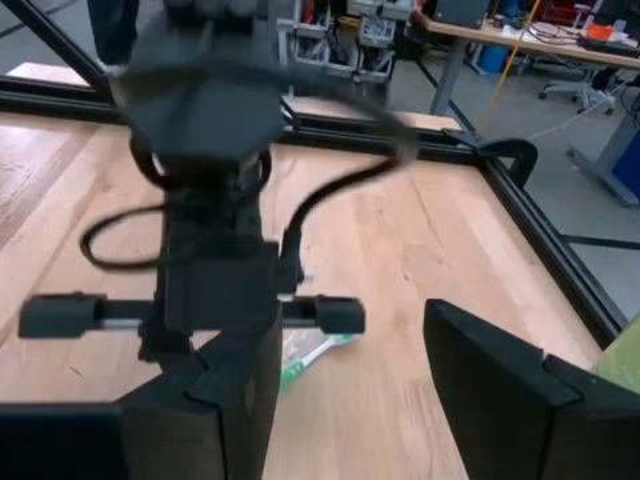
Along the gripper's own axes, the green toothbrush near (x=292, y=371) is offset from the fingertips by 25 mm to the left, 146 mm down and 168 mm forward.
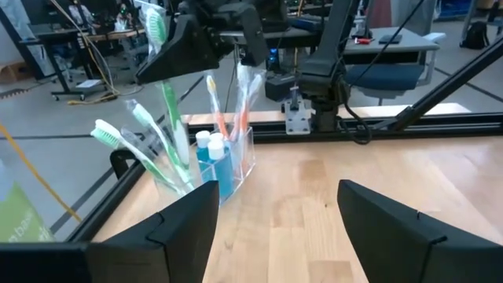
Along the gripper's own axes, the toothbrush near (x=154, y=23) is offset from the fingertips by 109 mm to the left, 83 mm up and 178 mm forward.
